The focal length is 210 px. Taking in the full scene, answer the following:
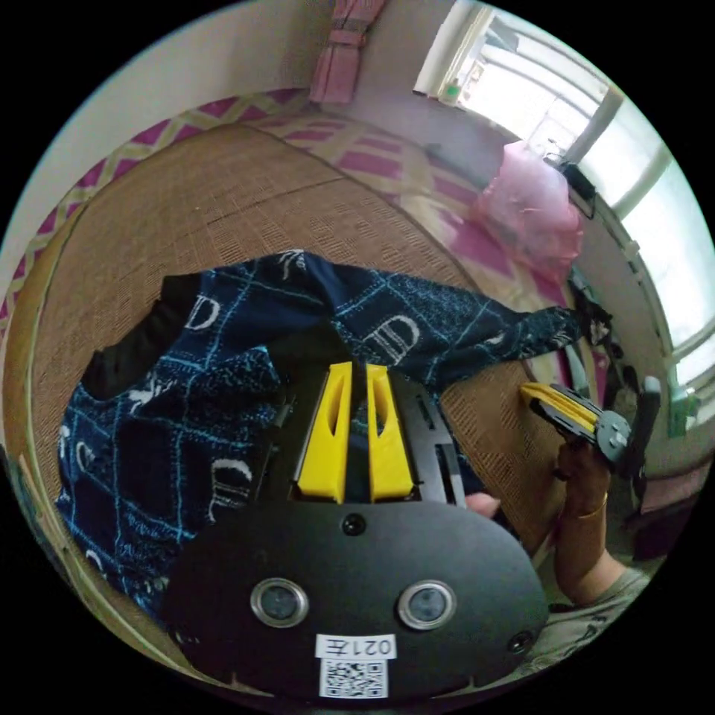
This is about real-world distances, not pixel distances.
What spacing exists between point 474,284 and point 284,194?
0.45 meters

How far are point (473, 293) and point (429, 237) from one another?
6.36 inches

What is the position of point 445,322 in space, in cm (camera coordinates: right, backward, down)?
(12.8, -29.3, -6.2)

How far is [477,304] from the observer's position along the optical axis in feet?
1.07

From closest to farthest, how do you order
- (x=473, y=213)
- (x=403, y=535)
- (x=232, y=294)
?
(x=403, y=535), (x=232, y=294), (x=473, y=213)

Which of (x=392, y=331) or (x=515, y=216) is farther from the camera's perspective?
(x=515, y=216)

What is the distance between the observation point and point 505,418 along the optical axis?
27.9cm

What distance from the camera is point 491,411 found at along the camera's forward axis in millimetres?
277

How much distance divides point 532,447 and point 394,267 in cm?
39.9

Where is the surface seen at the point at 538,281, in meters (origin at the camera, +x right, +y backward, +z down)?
(0.540, -0.466, -0.251)

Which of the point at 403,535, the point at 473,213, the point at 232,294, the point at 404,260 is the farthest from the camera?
the point at 473,213

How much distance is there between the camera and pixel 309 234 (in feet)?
1.06

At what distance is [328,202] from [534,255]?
61.3cm

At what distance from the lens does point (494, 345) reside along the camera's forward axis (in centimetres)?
28.6

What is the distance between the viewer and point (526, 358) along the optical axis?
334 mm

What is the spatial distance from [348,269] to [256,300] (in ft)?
0.45

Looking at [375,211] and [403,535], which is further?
[375,211]

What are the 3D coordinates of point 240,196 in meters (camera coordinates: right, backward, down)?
(-0.268, -0.333, -0.376)

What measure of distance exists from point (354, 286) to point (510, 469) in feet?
1.21

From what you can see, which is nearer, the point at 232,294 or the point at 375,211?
the point at 232,294

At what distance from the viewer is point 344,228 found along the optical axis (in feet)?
1.13

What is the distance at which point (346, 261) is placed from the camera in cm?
31.5

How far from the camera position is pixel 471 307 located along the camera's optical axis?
319 millimetres
